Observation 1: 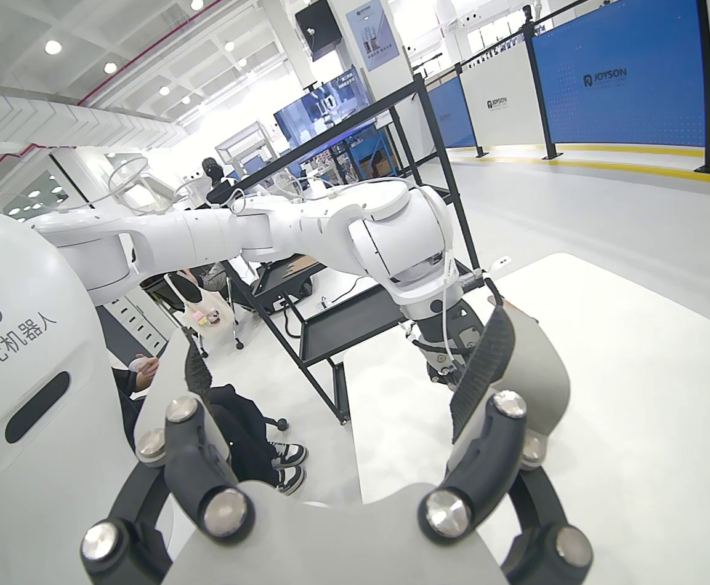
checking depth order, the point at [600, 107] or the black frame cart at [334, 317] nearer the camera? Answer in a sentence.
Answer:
Comparing the point at [600, 107] with the black frame cart at [334, 317], the nearer to the camera is the black frame cart at [334, 317].
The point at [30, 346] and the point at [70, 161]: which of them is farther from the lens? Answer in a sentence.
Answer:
Given the point at [30, 346] and the point at [70, 161], the farther one from the lens is the point at [70, 161].
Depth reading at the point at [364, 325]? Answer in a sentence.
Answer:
The point at [364, 325] is at a depth of 1.20 meters.
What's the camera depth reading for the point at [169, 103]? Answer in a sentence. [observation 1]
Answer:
The depth of the point at [169, 103] is 5.01 meters.
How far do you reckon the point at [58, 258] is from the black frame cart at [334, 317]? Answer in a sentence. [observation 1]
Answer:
Between the point at [58, 258] and the black frame cart at [334, 317], the distance is 1.10 meters.
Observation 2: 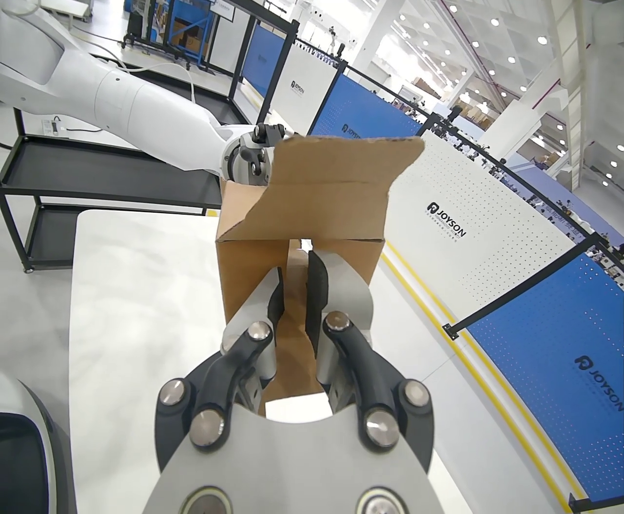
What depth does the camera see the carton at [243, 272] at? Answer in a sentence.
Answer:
The distance from the camera to the carton at [243, 272] is 0.12 meters.
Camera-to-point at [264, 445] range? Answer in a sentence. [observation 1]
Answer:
The picture puts the point at [264, 445] at a depth of 1.08 meters.
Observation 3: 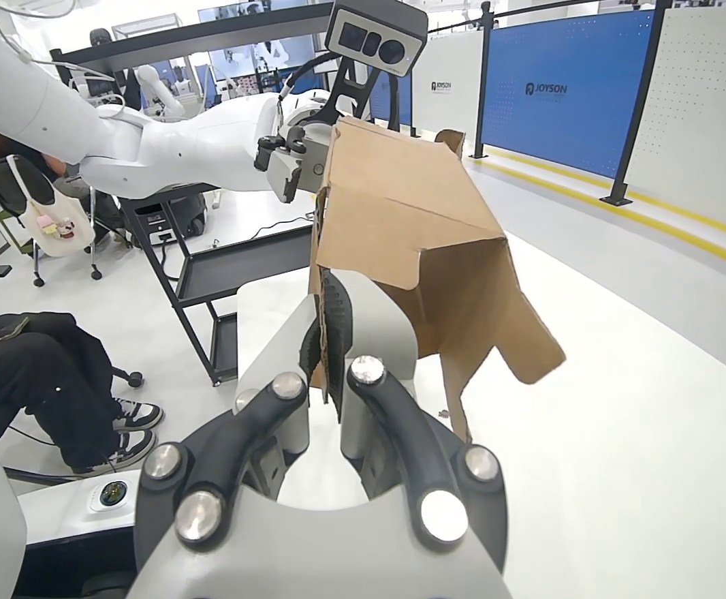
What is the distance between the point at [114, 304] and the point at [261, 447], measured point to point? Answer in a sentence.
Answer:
The real-world distance between the point at [114, 304] and the point at [261, 447] is approximately 1.90 meters.
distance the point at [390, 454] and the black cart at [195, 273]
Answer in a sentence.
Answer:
Taking depth into account, the point at [390, 454] and the black cart at [195, 273] are 1.13 meters apart.
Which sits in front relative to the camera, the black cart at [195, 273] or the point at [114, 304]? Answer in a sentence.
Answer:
Of the black cart at [195, 273] and the point at [114, 304], the shallower in depth is the black cart at [195, 273].
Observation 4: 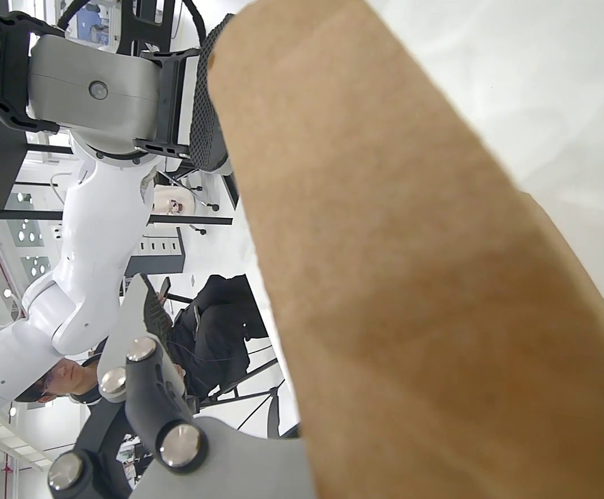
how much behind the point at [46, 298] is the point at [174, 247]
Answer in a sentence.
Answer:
Relative to the camera, the point at [174, 247] is deeper than the point at [46, 298] by 2.34 meters.
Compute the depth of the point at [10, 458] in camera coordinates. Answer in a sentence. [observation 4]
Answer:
The distance between the camera and the point at [10, 458] comes out to 3.79 meters.
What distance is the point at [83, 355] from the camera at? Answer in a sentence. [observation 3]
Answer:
The point at [83, 355] is at a depth of 0.80 meters.
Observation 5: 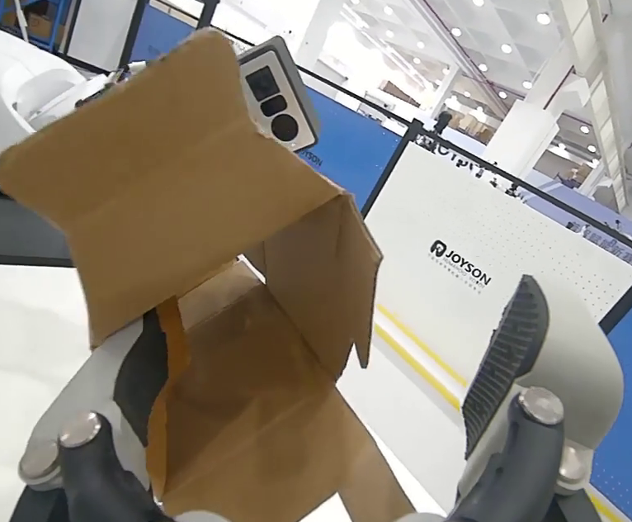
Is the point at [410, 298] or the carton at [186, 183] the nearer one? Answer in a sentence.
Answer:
Of the point at [410, 298] and the carton at [186, 183], the camera is closer to the carton at [186, 183].
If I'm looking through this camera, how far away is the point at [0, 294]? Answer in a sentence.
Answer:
The point at [0, 294] is at a depth of 0.52 meters.
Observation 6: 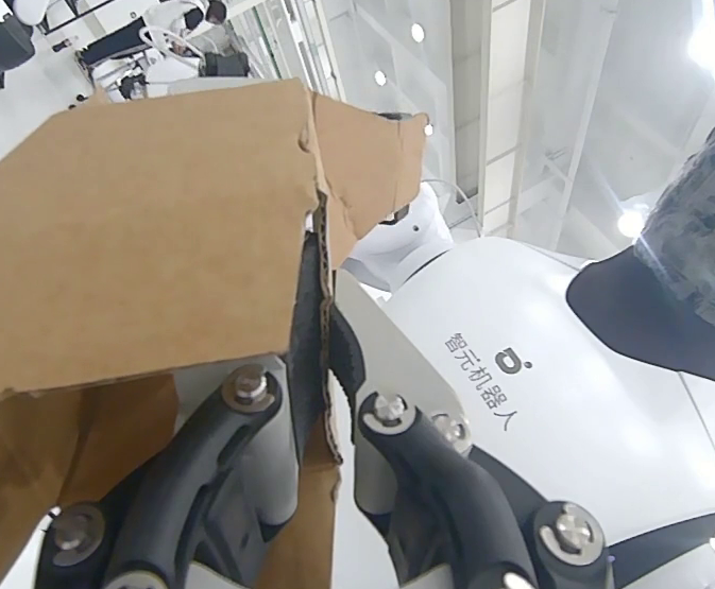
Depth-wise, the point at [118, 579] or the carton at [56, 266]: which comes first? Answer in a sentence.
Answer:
Between the carton at [56, 266] and the point at [118, 579], the nearer to the camera turns out to be the point at [118, 579].
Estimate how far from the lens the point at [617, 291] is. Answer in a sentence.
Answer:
The z-distance from the camera to the point at [617, 291] is 0.42 meters.
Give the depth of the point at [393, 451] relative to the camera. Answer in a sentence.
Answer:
The point at [393, 451] has a depth from the camera of 0.08 meters.
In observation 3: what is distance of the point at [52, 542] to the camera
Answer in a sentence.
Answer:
Looking through the camera, the point at [52, 542] is about 0.49 meters away.
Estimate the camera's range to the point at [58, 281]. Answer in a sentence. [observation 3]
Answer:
The point at [58, 281] appears at a camera distance of 1.73 meters.
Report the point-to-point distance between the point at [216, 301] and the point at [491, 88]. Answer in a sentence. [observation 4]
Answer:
Going straight from the point at [216, 301] to the point at [491, 88] covers 0.95 meters.
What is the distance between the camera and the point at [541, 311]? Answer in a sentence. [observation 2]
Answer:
The estimated depth of the point at [541, 311] from the camera is 1.39 meters.
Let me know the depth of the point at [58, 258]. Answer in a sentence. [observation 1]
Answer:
The distance between the lens and the point at [58, 258] is 0.28 meters.
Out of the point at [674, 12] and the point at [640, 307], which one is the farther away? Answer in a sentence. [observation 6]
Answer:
Checking the point at [674, 12] against the point at [640, 307], the farther from the camera turns out to be the point at [674, 12].
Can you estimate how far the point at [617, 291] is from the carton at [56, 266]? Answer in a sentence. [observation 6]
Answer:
The carton at [56, 266] and the point at [617, 291] sit about 0.42 meters from each other.
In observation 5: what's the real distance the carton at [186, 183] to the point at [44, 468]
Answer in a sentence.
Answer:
From the carton at [186, 183] to the point at [44, 468] it is 0.06 meters.
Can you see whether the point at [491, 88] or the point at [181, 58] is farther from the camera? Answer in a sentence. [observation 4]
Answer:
Out of the point at [491, 88] and the point at [181, 58], the one further from the camera is the point at [491, 88].
